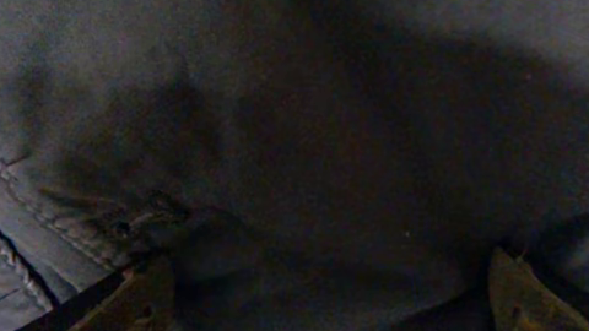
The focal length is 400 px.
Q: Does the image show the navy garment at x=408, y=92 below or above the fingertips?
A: above
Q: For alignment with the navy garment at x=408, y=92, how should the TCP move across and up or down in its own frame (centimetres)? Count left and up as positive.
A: -2, 4
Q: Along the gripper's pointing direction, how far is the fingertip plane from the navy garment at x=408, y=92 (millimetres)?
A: 17
